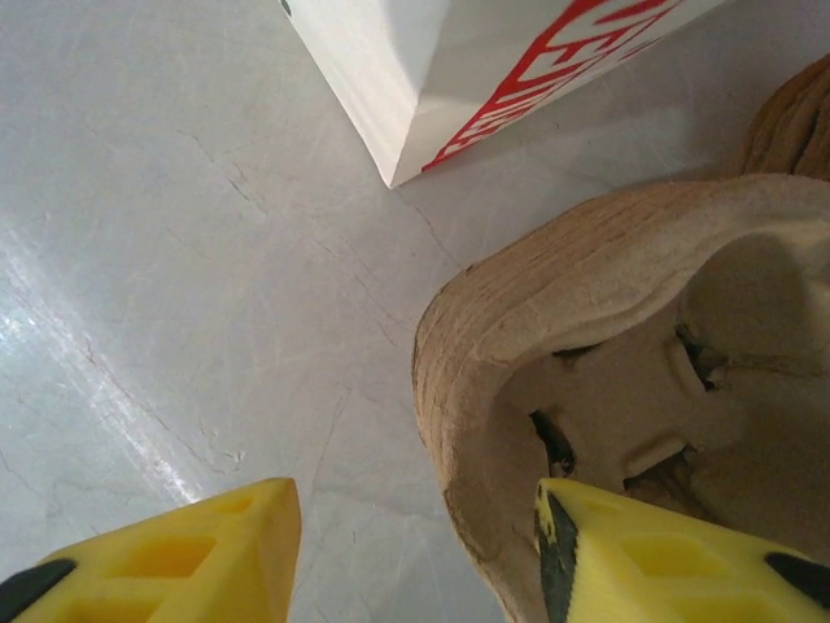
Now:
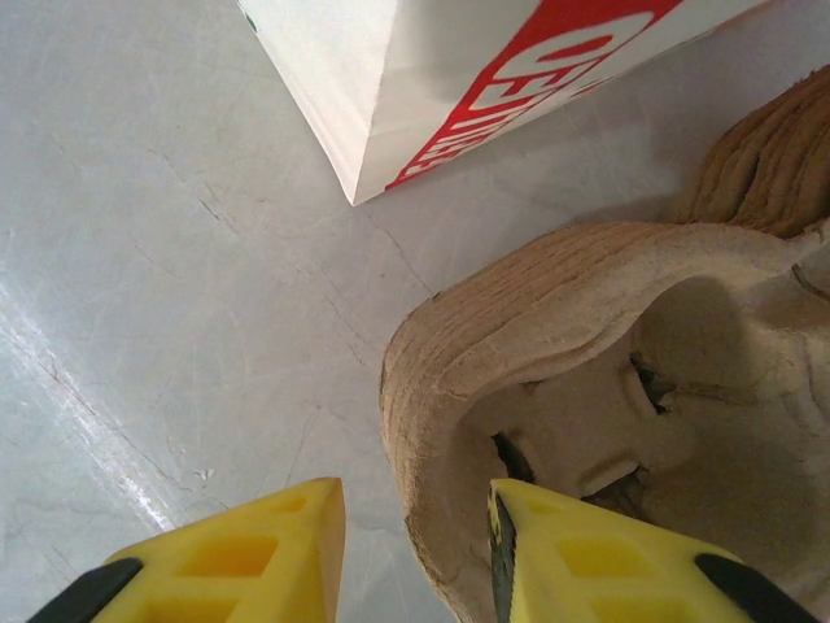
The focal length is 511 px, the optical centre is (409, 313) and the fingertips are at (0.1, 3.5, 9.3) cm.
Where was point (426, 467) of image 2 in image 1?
[465, 438]
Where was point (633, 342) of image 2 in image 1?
[679, 313]
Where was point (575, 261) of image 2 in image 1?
[620, 220]
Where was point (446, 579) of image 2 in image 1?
[488, 556]
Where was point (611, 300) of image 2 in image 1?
[662, 258]
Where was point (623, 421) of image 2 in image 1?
[669, 398]
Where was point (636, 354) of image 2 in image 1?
[682, 327]
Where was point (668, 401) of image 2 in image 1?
[718, 377]
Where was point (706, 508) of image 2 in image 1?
[760, 489]
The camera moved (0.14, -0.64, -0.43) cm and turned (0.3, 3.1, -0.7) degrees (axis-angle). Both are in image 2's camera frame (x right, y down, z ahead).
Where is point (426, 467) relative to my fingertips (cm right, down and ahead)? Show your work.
Match in image 1: (465, 438)
Lens distortion: small
Without the rotation = (465, 438) rotated by (-0.3, -3.1, 0.7) degrees = (436, 441)
Disparity in y = 441 − 467 = -26 px
Pixels from centre = 441 − 313 = 128 px
Depth = (focal length × move down − pixels from centre × move ahead) / disparity = (511 × (-0.64) − 128 × (-0.43)) / (-26) = (-327.04 − (-55.04)) / (-26) = -272 / (-26) = 10.5 cm
Right of the camera = (x − centre x) × depth / focal length = (426 − 409) × 10.5 / 511 = 0.3 cm
Down from the camera = (y − centre y) × depth / focal length = (467 − 313) × 10.5 / 511 = 3.2 cm
Offset = (right, down, depth) − fingertips = (0.3, 3.2, 10.5) − (0.1, 3.5, 9.3) = (0.2, -0.3, 1.2) cm
Between the fingers? maybe
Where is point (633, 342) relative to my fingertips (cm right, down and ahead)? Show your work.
Match in image 1: (679, 313)
Lens distortion: small
Without the rotation = (679, 313) rotated by (-0.3, -3.1, 0.7) degrees = (645, 319)
Disparity in y = 319 − 342 = -23 px
Pixels from centre = 319 − 313 = 6 px
Depth = (focal length × move down − pixels from centre × move ahead) / disparity = (511 × (-0.64) − 6 × (-0.43)) / (-23) = (-327.04 − (-2.58)) / (-23) = -324.46 / (-23) = 14.1 cm
Right of the camera = (x − centre x) × depth / focal length = (633 − 409) × 14.1 / 511 = 6.2 cm
Down from the camera = (y − centre y) × depth / focal length = (342 − 313) × 14.1 / 511 = 0.8 cm
Offset = (right, down, depth) − fingertips = (6.2, 0.8, 14.1) − (0.1, 3.5, 9.3) = (6.1, -2.7, 4.8) cm
Between the fingers? no
